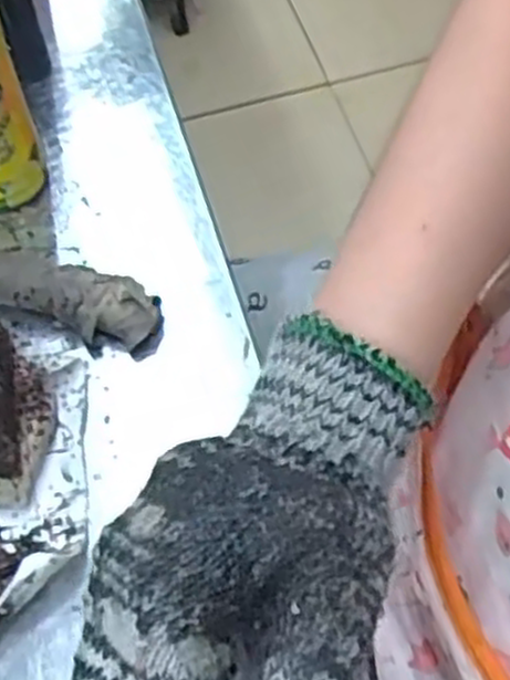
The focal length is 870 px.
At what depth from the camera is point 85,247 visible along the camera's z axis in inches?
20.49

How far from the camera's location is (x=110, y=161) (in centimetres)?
56.6

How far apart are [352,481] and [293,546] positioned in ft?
0.11

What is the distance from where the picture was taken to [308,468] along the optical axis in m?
0.27

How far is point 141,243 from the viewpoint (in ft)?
1.71

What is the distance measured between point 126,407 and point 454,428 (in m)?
0.19

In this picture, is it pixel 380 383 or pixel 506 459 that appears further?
pixel 506 459

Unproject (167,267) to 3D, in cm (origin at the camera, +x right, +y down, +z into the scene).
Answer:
(-5.2, -4.4, 51.4)

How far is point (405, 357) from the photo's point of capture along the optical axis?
0.29m

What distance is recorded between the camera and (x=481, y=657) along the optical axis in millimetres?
335

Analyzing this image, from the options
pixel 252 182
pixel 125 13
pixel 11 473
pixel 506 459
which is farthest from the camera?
pixel 252 182

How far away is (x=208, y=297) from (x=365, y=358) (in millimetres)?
237

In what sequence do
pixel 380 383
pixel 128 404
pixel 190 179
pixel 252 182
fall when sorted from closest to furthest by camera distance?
1. pixel 380 383
2. pixel 128 404
3. pixel 190 179
4. pixel 252 182

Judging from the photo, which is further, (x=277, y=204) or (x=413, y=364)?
(x=277, y=204)

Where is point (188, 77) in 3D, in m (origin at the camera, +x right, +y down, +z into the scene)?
(-0.125, -0.496, 1.605)

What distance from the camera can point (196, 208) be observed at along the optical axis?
540 mm

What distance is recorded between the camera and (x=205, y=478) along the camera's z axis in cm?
25.7

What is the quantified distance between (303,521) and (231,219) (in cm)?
151.8

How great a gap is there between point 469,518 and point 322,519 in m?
0.12

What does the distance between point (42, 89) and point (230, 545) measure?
438mm

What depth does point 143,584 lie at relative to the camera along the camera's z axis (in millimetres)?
237

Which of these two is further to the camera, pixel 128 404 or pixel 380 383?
pixel 128 404

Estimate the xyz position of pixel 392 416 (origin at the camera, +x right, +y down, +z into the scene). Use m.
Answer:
(0.043, 0.024, 0.279)
